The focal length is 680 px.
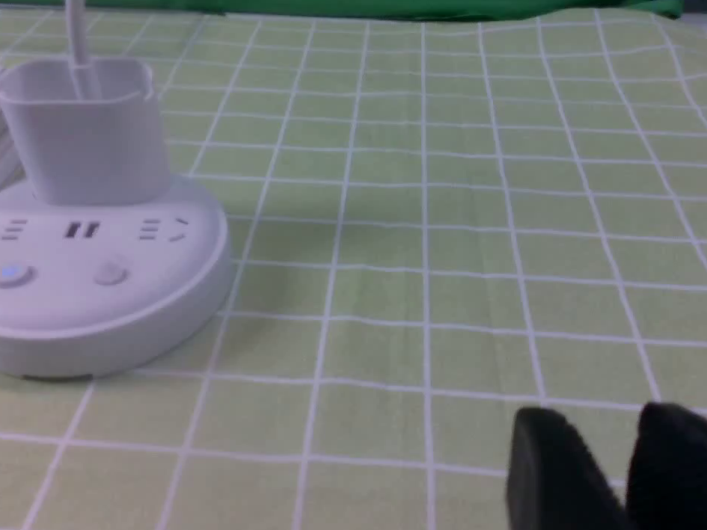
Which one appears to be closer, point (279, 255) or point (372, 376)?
point (372, 376)

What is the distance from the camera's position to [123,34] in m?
0.60

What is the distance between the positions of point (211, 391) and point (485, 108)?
32.3 cm

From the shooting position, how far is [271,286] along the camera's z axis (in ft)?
1.14

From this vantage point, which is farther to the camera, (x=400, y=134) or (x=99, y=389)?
(x=400, y=134)

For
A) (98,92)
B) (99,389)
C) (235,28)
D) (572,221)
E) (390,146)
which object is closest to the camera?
(99,389)

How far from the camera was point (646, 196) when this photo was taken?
1.410 feet

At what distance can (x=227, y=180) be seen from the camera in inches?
16.79

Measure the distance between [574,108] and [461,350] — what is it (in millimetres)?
274

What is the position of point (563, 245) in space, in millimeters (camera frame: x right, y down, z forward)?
(120, -11, 390)

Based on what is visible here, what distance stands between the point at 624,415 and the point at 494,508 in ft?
0.26

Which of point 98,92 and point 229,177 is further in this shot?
point 229,177

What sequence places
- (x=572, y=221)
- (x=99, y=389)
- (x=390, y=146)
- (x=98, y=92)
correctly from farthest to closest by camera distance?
1. (x=390, y=146)
2. (x=572, y=221)
3. (x=98, y=92)
4. (x=99, y=389)

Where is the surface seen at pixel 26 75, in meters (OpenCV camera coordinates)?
(-0.160, -0.093, 0.331)

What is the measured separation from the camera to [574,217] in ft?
1.35

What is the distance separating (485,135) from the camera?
482mm

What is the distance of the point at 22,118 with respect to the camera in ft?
1.02

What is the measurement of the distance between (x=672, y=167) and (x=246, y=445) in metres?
0.34

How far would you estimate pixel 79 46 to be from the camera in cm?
33.4

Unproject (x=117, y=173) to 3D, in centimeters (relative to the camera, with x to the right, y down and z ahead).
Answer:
(-11.6, -4.5, 33.2)

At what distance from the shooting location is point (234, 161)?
0.44 m

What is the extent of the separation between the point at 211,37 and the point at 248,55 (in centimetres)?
5.2

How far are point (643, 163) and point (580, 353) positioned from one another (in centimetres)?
19.3
